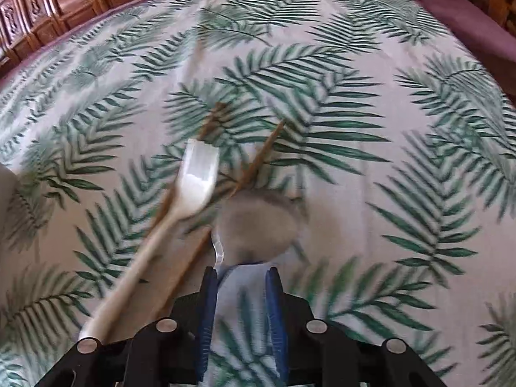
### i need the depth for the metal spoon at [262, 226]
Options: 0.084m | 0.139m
0.139m

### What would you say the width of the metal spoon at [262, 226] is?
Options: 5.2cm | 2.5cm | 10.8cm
5.2cm

